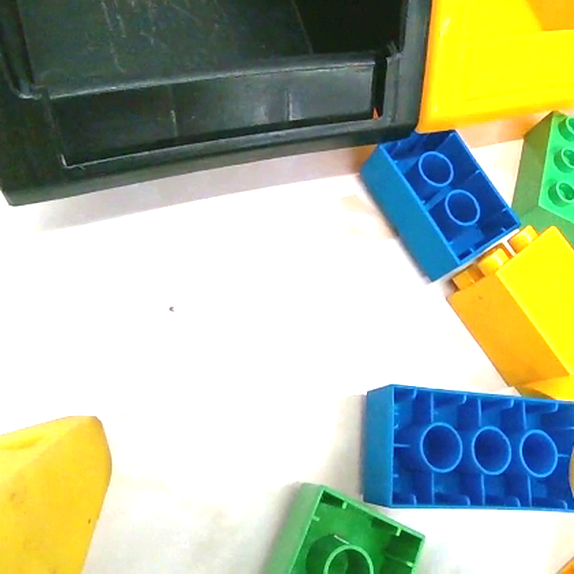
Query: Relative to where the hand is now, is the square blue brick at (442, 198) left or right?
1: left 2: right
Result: 2: right
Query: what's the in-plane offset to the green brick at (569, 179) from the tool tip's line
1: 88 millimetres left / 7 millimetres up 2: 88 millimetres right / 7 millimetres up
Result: 2: 88 millimetres right / 7 millimetres up
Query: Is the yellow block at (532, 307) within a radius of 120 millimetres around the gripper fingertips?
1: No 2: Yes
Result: 2: Yes
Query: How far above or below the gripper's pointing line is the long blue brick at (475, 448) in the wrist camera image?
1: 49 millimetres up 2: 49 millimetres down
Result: 2: 49 millimetres down
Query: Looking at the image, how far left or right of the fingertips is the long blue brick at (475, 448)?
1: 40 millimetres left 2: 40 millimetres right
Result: 2: 40 millimetres right
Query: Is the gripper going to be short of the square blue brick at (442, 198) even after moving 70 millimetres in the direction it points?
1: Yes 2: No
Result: 1: Yes
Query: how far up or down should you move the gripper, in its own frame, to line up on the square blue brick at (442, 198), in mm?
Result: 8 millimetres up
